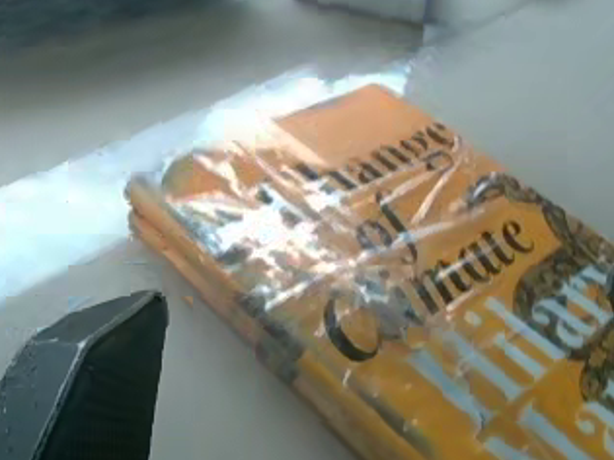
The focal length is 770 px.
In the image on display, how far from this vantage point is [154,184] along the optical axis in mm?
311

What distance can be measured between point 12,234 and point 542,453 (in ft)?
0.703

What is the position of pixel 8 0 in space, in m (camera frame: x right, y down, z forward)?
(-0.150, -0.115, 0.393)

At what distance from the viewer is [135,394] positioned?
0.288 feet

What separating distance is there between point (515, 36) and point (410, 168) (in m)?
0.224

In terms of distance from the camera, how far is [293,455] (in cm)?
24.2

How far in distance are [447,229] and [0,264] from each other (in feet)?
0.573

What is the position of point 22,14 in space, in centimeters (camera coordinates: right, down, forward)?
(-14.6, -11.1, 40.1)

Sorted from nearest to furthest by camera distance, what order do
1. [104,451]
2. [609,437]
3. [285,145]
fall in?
[104,451] → [609,437] → [285,145]

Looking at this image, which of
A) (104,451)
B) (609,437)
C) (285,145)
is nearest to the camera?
(104,451)

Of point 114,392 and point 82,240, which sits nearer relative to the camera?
point 114,392

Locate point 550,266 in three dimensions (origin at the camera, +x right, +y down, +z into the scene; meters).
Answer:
(0.096, 0.014, 0.303)

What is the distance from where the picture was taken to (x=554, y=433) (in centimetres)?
23.8

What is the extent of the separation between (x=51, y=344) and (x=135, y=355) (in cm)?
1.3

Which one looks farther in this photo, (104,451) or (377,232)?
(377,232)

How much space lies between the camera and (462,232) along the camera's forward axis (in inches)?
12.19

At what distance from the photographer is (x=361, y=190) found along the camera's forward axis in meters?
0.317

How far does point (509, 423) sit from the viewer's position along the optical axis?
238 mm

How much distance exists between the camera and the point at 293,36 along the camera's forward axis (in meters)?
0.467

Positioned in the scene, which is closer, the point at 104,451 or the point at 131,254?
the point at 104,451

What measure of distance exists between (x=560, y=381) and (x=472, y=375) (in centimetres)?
3.1

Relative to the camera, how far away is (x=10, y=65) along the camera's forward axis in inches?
15.69

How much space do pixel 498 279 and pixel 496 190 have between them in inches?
2.37
